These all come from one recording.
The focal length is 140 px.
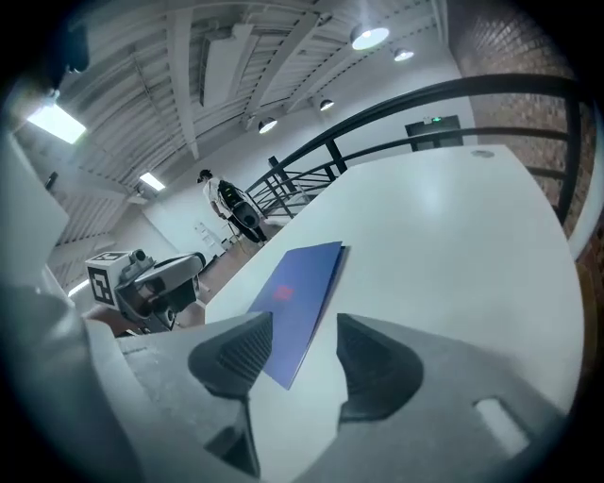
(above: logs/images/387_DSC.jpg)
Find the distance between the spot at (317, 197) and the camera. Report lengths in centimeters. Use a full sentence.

The distance from the camera to the spot at (317, 197) is 48.9 centimetres.

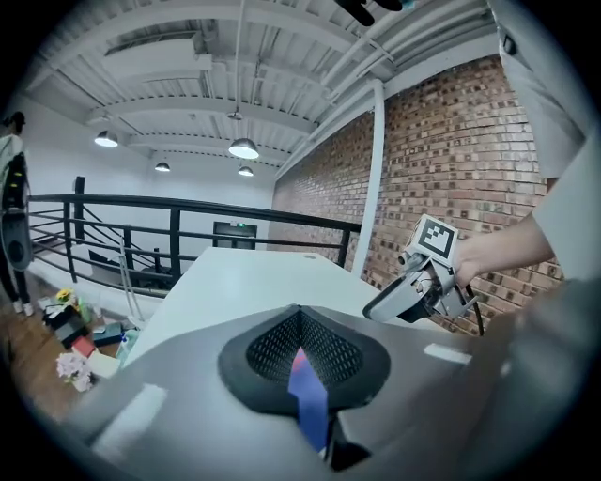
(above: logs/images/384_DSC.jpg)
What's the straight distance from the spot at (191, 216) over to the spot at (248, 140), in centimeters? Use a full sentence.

The spot at (248, 140) lies at a distance from the spot at (191, 216) of about 416.9 centimetres.

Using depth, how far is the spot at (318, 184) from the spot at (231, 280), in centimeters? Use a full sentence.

In the real scene, the spot at (318, 184) and the spot at (231, 280) are separated by 220.5 centimetres, point to point.

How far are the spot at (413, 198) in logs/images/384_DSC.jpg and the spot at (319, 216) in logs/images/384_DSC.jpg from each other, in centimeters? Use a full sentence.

Measured point to point, the spot at (413, 198) in logs/images/384_DSC.jpg and the spot at (319, 216) in logs/images/384_DSC.jpg are 140.0 centimetres apart.

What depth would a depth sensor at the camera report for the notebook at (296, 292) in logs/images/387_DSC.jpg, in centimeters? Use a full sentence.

From the lens, the notebook at (296, 292) in logs/images/387_DSC.jpg is about 20.2 centimetres away.

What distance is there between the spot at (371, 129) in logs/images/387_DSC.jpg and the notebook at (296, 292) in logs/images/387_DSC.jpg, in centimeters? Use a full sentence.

The distance from the spot at (371, 129) in logs/images/387_DSC.jpg to the notebook at (296, 292) in logs/images/387_DSC.jpg is 587.2 centimetres.

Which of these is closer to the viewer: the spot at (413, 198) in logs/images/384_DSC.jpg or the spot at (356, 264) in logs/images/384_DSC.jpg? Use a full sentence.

Of the spot at (356, 264) in logs/images/384_DSC.jpg and the spot at (413, 198) in logs/images/384_DSC.jpg, the one nearer the lens is the spot at (413, 198) in logs/images/384_DSC.jpg.

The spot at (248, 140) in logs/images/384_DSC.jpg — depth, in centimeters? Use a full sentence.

The z-distance from the camera to the spot at (248, 140) in logs/images/384_DSC.jpg is 183.6 centimetres.

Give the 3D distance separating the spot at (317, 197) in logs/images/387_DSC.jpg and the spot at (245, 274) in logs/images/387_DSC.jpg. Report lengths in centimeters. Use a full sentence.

From the spot at (317, 197) in logs/images/387_DSC.jpg to the spot at (245, 274) in logs/images/387_DSC.jpg it is 34.1 centimetres.

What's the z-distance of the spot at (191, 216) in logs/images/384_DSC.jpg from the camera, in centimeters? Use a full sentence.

The z-distance from the camera to the spot at (191, 216) in logs/images/384_DSC.jpg is 440.2 centimetres.

